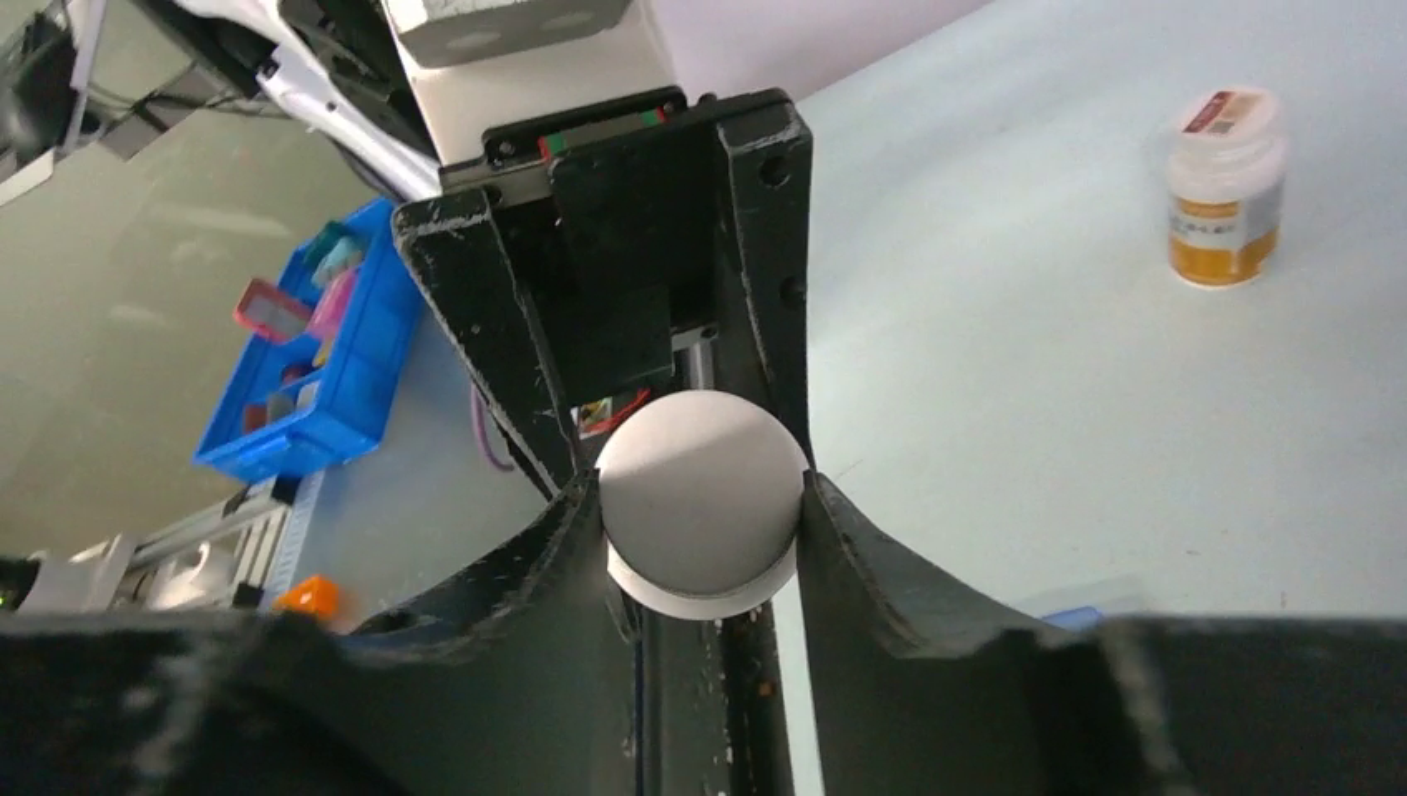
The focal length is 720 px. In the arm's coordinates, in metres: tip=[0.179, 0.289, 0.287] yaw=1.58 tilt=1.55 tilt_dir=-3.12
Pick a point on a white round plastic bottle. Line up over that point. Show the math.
White round plastic bottle: at (1228, 158)
Going straight down, the gripper lands at: (706, 482)
Error right in the picture ≈ 0.189 m
Error up in the picture ≈ 0.215 m
Picture right, in the arm's axes = (cos(yaw), sin(yaw)) = (cos(1.58), sin(1.58)) = (-0.009, 1.000)
Picture up, in the arm's axes = (-sin(yaw), cos(yaw)) = (-1.000, -0.009)
Move = error right · picture right + error up · picture up = 0.189 · (-0.009, 1.000) + 0.215 · (-1.000, -0.009) = (-0.217, 0.187) m
Target = tip + move = (0.179, 0.289) + (-0.217, 0.187) = (-0.038, 0.476) m
Length of the move = √((-0.217)² + 0.187²) = 0.286 m
Already lined up (within 0.02 m)? 0.286 ≥ 0.02, so no
